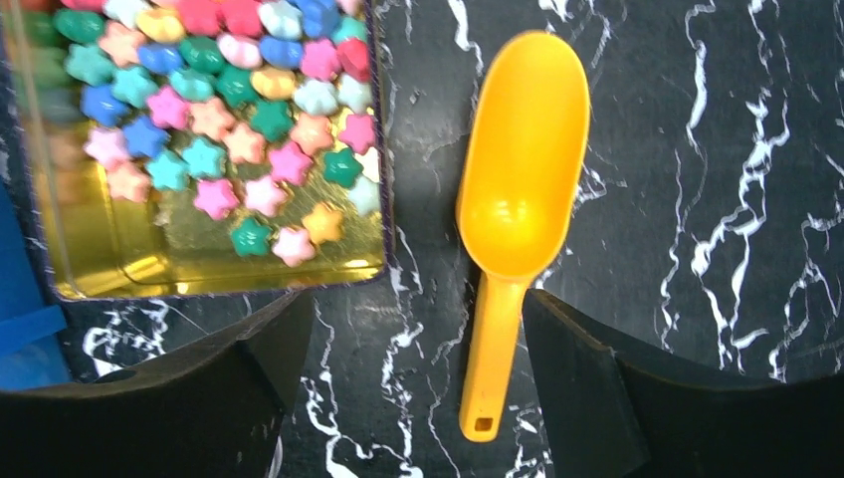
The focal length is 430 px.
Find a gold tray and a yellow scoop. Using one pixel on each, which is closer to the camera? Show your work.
Gold tray: pixel (130, 249), depth ≈ 25.8 cm
Yellow scoop: pixel (531, 119), depth ≈ 21.8 cm
Compare the depths: 21.8 < 25.8
Closer: yellow scoop
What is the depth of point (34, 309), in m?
0.261
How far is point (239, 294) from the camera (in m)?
0.271
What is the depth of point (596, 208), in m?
0.266
